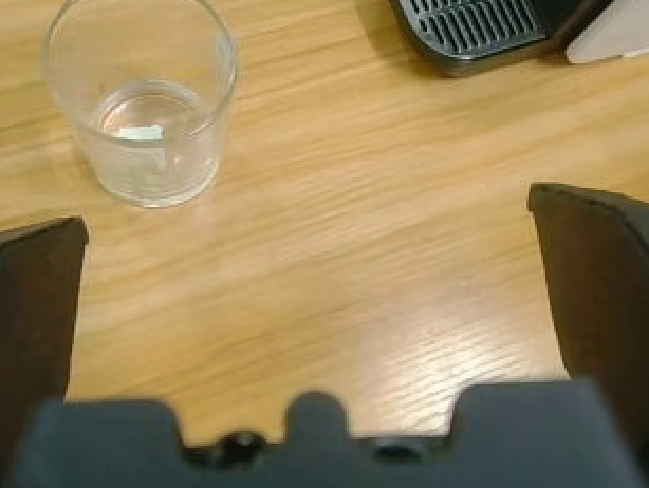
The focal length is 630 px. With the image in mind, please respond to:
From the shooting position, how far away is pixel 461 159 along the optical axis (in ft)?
1.148

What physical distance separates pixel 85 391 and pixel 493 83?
0.900ft

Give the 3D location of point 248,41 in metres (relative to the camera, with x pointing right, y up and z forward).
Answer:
(-0.041, 0.110, 0.342)

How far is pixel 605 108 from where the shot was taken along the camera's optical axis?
1.247 ft

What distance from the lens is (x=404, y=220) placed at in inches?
13.09

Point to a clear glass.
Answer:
(140, 119)

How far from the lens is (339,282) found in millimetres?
315

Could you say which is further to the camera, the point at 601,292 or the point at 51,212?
the point at 51,212

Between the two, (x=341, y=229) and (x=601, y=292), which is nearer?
(x=601, y=292)

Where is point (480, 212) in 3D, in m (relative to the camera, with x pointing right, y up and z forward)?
(0.084, 0.017, 0.344)

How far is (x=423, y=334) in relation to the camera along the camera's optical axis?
317mm

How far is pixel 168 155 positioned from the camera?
0.837 ft

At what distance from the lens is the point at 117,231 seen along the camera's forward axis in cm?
29.8

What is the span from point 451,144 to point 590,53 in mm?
98

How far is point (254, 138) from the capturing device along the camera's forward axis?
327 millimetres

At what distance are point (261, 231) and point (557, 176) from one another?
0.172m

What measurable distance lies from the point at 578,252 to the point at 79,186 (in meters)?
0.250

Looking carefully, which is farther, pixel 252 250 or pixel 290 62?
pixel 290 62
